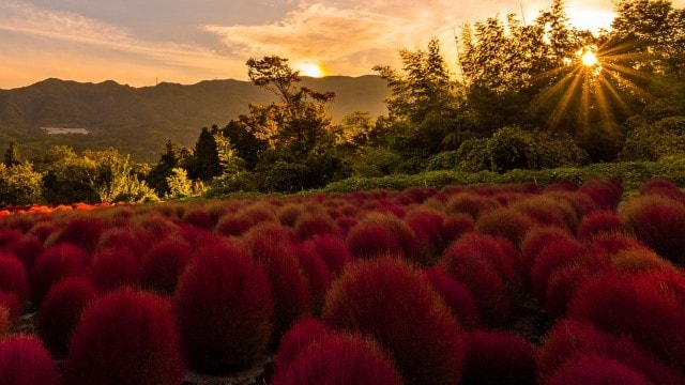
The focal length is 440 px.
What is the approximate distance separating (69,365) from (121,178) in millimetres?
26299

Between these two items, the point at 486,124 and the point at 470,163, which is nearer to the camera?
the point at 470,163

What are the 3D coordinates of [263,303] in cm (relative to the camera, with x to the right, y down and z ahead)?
(-27, 37, 150)

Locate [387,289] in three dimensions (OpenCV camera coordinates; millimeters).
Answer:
(120, 255, 1164)

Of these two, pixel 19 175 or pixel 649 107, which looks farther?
pixel 19 175

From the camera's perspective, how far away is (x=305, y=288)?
1.80 meters

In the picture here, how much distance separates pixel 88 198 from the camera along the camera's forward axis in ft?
93.8

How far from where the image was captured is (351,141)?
134 ft

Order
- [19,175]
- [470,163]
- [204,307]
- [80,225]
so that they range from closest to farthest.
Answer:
[204,307] < [80,225] < [470,163] < [19,175]

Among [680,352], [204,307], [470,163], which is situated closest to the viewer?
[680,352]

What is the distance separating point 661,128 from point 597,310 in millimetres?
23824

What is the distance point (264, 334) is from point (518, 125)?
74.0 feet

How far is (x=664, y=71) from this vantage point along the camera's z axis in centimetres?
2719

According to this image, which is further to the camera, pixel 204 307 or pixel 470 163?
pixel 470 163

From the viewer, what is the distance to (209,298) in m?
1.45

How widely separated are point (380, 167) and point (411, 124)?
4228 mm

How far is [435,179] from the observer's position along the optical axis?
1608 centimetres

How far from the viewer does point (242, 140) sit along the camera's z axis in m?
52.9

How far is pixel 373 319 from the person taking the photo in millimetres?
1130

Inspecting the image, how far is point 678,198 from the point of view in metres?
4.29

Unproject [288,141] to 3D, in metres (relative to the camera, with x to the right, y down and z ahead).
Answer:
(-4.51, -4.25, 36.97)

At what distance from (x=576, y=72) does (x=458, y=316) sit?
28.2 meters

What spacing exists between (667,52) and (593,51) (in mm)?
5559
